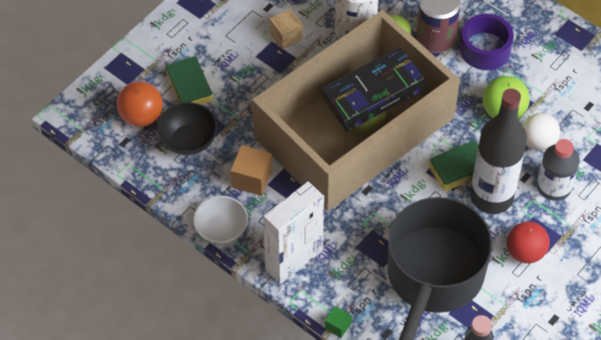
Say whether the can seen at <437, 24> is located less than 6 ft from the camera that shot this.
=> no
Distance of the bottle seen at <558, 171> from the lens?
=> 8.5 ft
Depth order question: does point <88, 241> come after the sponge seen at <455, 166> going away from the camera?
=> yes
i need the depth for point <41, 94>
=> 12.2 ft
